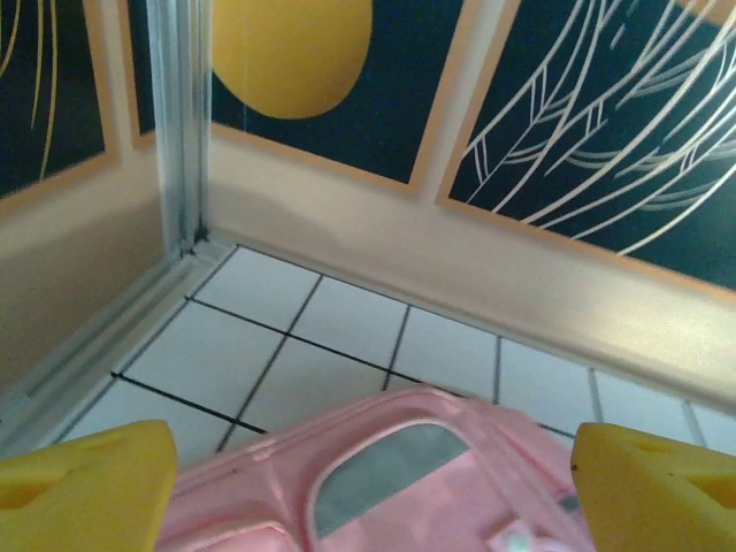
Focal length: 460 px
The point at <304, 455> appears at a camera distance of 26.2 cm.
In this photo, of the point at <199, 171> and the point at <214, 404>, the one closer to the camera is the point at <214, 404>.
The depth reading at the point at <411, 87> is 40.5 cm.
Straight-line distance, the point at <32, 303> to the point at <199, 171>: 21.4 cm.
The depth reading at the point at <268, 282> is 47.0 cm.
